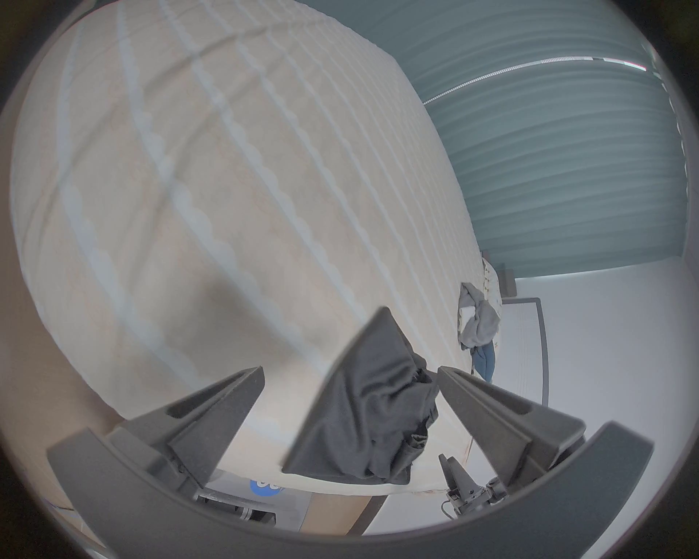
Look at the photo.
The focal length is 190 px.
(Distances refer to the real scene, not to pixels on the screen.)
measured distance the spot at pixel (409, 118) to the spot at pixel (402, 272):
569 mm.
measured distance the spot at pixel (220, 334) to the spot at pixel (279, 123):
216 mm.
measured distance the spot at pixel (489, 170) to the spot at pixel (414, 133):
1025 mm.
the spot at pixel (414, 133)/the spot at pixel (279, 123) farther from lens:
The spot at pixel (414, 133).
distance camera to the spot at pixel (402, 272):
307 mm.
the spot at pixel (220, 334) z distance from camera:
116 mm.
